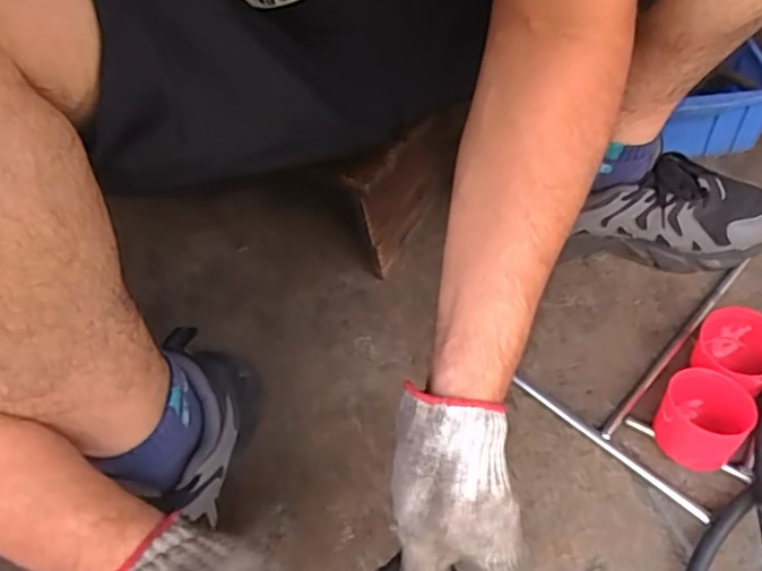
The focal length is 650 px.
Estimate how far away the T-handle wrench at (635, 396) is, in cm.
57.3
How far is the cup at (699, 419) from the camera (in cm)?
49.8
